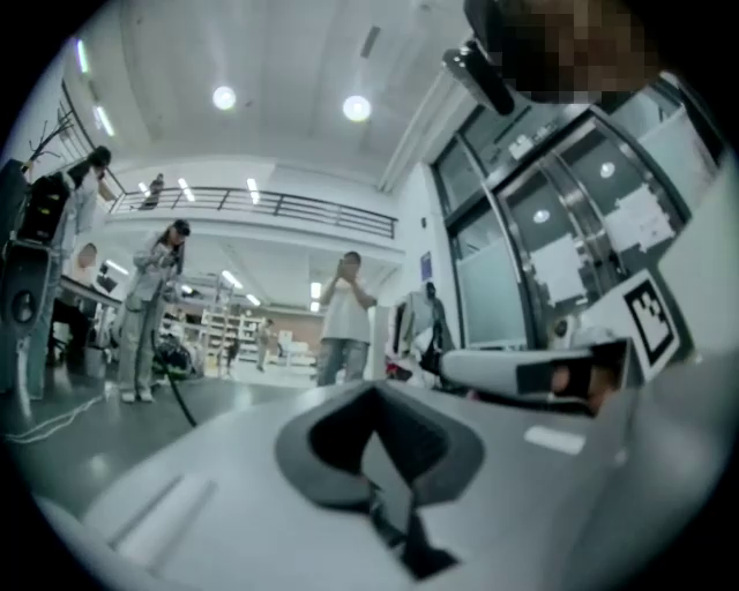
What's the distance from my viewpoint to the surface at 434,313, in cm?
About 221.3 cm.
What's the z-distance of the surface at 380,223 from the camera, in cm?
About 366.5 cm.
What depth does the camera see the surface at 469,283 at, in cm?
About 242.1 cm.
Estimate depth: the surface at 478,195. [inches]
About 83.9 in.
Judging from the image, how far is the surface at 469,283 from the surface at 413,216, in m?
About 1.844 m.
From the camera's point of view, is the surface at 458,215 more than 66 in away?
Yes.
